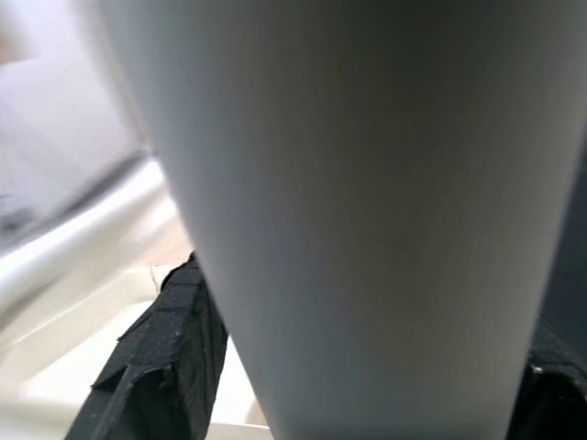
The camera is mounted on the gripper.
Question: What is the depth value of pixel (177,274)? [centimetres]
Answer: 7.9 centimetres.

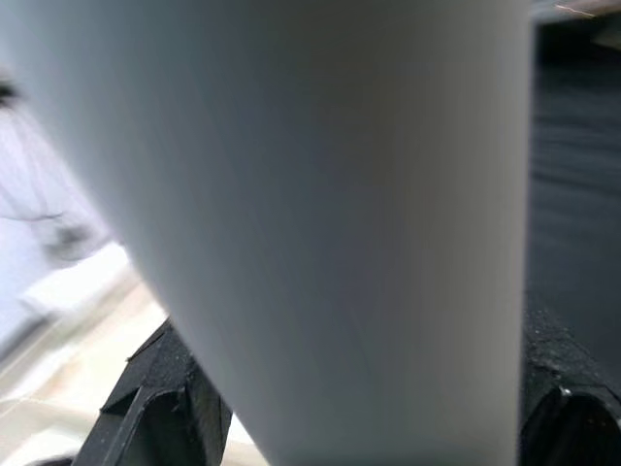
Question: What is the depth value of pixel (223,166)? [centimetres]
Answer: 4.8 centimetres.

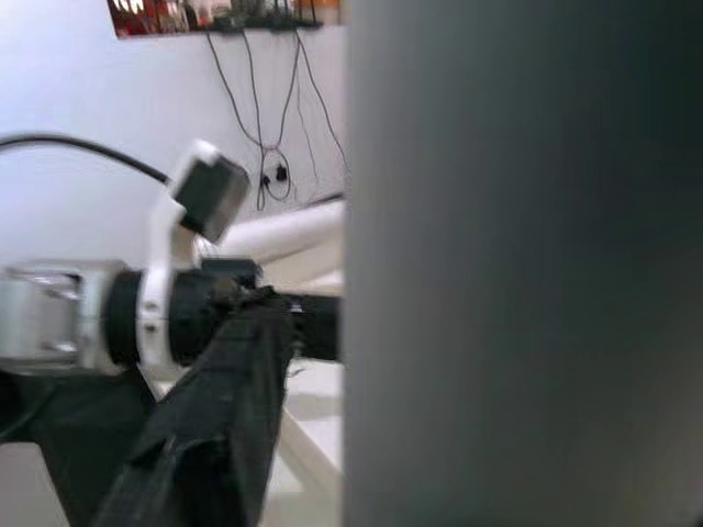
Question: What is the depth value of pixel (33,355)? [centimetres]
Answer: 18.8 centimetres.

